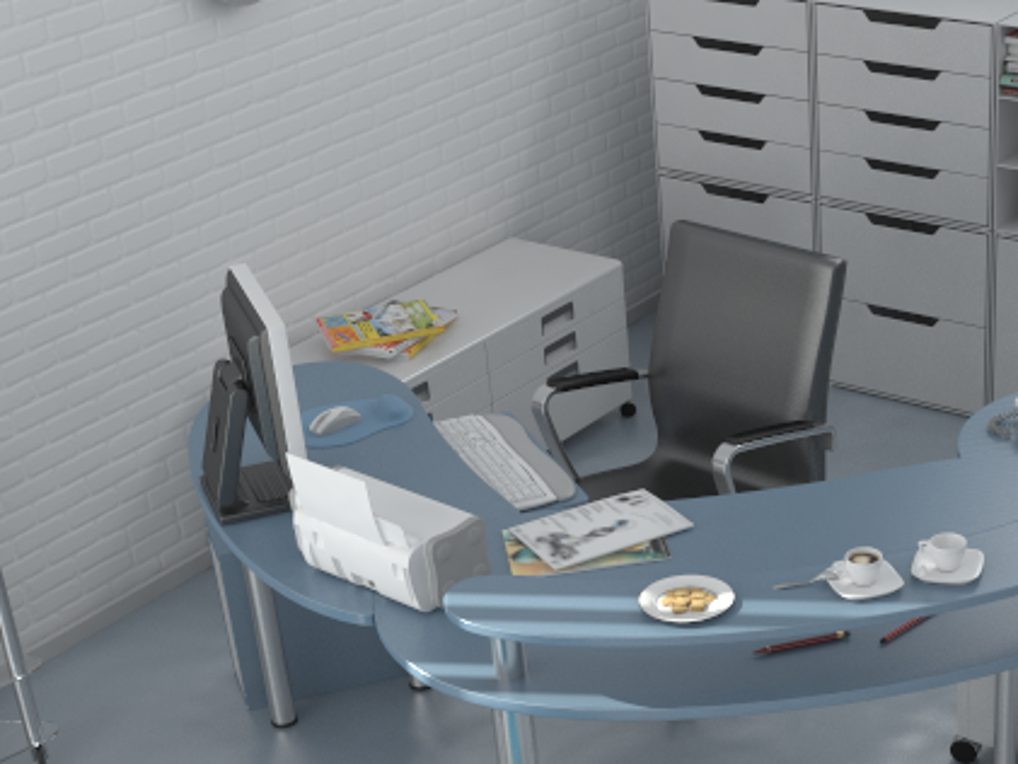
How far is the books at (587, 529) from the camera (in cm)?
414.0
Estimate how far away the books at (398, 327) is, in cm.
570.6
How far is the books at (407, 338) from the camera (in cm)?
574.0
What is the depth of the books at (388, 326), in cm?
567.5
